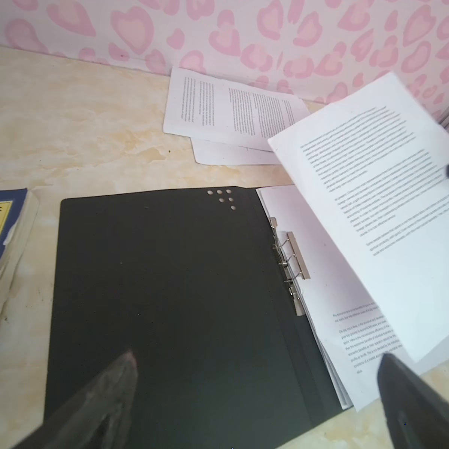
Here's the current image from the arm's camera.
**Question:** The arm must reach the metal clip, starting from the folder; which direction across the image is that, left or right? Format: JSON
**Answer:** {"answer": "right"}

**Question:** If the robot pushed the folder sideways toward the metal clip, would it push to the right or left, as seen by the camera? Format: JSON
**Answer:** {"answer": "right"}

